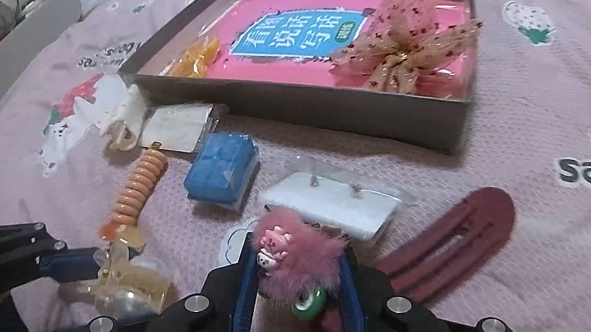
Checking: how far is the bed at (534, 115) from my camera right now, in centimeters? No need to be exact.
17 cm
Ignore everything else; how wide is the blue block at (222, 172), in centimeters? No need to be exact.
4 cm
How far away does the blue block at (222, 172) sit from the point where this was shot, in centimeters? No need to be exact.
17 cm
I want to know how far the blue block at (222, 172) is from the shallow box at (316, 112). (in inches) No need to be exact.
3 in
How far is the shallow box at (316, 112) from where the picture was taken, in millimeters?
196 mm
